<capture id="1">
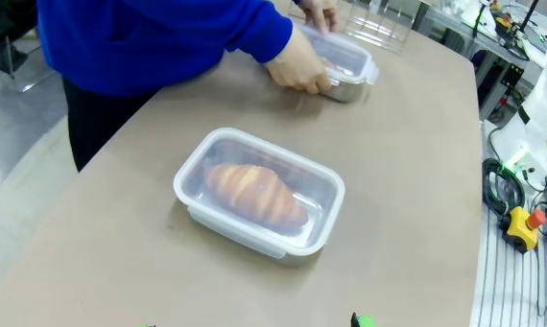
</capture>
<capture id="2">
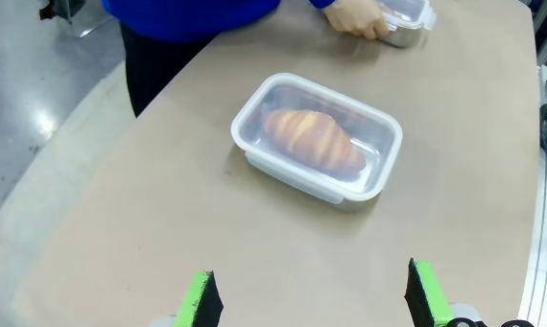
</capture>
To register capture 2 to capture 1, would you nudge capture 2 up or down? down
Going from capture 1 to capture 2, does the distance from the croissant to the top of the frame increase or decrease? decrease
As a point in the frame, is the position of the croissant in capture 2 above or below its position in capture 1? above
